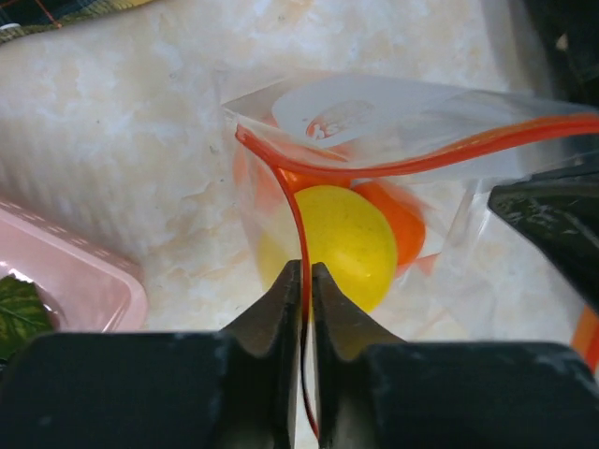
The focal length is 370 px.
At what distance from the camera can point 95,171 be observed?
0.260 m

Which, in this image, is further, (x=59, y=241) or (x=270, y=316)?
(x=59, y=241)

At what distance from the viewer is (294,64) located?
0.299 metres

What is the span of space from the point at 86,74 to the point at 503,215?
0.280 meters

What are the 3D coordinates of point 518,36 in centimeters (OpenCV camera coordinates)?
(21.5, -19.0, 36.3)

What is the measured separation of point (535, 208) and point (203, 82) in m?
0.241

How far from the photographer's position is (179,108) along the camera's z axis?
0.903 ft

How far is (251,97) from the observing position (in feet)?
0.953

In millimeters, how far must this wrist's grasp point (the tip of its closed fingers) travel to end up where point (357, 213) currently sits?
64

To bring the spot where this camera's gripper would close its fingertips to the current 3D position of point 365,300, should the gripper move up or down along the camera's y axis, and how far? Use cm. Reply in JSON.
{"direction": "down", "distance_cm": 2.1}

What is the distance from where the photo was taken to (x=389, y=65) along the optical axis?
0.324 metres

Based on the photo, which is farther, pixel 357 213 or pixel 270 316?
pixel 357 213

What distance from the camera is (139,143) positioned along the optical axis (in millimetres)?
268

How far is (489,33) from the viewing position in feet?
1.160

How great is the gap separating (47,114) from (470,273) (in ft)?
1.231

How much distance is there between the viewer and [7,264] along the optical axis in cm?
24.3

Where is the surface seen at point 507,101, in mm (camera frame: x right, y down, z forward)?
(203, -124, 362)

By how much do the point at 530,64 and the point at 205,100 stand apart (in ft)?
1.070

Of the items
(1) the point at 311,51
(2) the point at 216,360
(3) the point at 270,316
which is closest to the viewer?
(2) the point at 216,360

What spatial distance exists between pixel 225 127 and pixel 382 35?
0.538 ft

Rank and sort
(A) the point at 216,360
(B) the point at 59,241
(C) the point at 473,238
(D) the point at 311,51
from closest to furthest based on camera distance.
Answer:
(A) the point at 216,360, (B) the point at 59,241, (D) the point at 311,51, (C) the point at 473,238

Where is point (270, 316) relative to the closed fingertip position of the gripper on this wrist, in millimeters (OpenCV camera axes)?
(-9, 4, -58)

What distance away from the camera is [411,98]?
32.9 centimetres

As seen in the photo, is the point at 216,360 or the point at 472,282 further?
the point at 472,282

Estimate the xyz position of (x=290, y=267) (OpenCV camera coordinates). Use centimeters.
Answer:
(-0.5, 1.6, 13.9)

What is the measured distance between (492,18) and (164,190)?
1.144ft

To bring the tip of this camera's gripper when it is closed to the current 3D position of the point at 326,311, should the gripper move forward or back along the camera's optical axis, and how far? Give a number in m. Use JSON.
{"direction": "back", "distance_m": 0.054}
